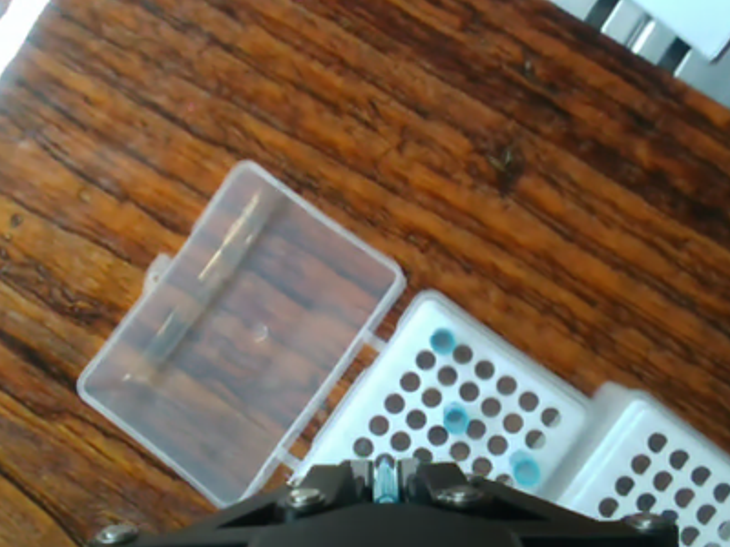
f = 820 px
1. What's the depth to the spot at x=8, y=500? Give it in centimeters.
38.3 centimeters
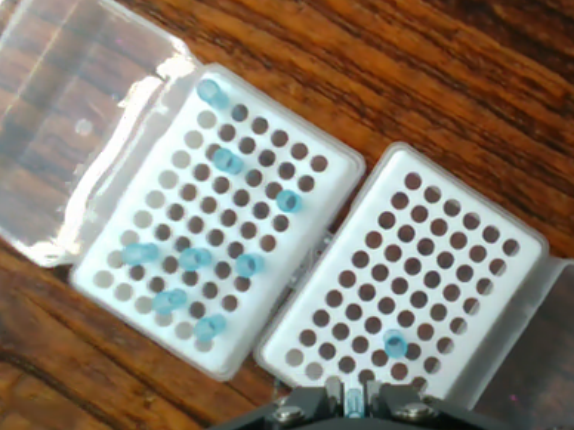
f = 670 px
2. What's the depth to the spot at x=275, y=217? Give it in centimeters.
29.6 centimeters
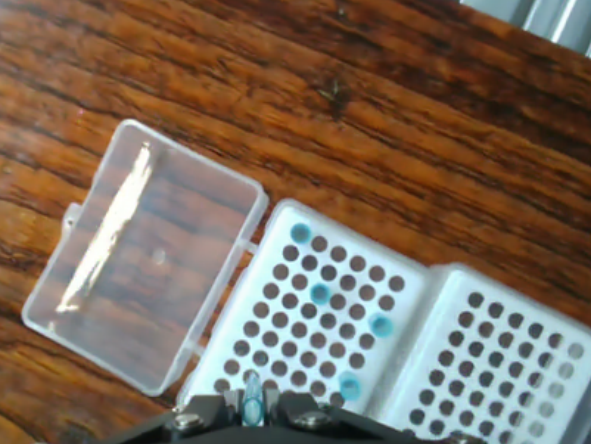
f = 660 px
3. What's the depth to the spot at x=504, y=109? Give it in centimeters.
38.6 centimeters
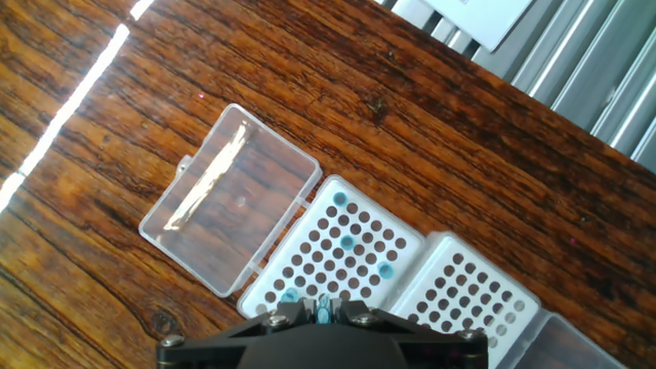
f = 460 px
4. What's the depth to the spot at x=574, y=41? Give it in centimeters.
39.1 centimeters
